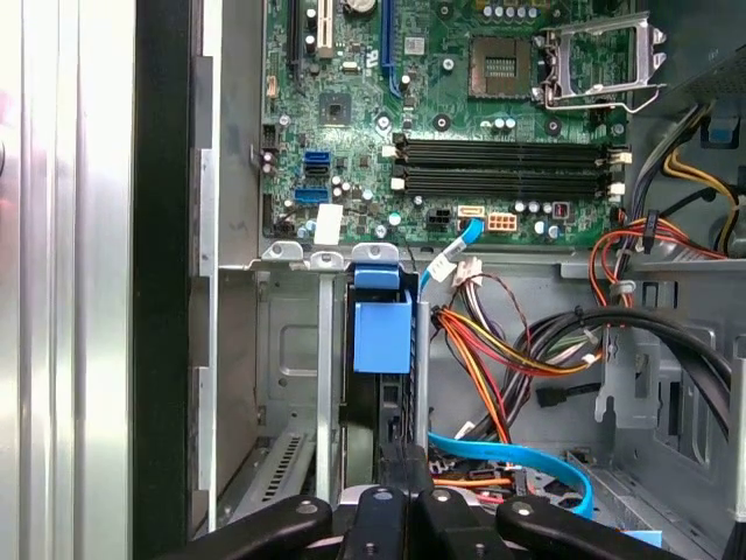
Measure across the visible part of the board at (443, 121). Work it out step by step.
Physical size: about 24.2 cm
Endpoints: (262, 120), (625, 123)
Size in the image = sqrt((625 - 262)^2 + (123 - 120)^2) = 363 px
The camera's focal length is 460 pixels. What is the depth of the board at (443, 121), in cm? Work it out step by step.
Depth = focal length * physical size / size in the image = 460 * 24.2 / 363 = 30.7 cm
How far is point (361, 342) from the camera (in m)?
0.17
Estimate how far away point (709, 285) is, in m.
0.23
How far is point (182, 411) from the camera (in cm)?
15.6
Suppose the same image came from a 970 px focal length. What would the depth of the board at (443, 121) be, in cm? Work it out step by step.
Depth = focal length * physical size / size in the image = 970 * 24.2 / 363 = 64.7 cm
